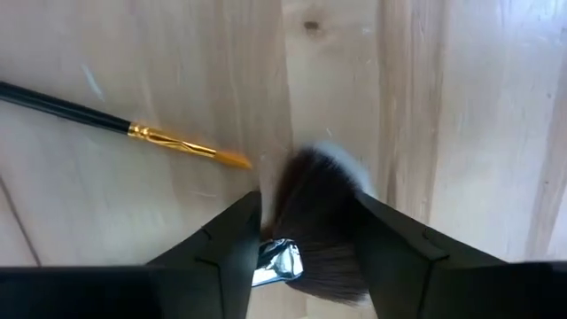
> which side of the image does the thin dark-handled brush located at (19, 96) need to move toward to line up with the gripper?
right
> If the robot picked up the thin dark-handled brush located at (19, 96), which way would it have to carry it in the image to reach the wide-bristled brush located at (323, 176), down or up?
down
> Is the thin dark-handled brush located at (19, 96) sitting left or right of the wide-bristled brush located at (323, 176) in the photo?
left
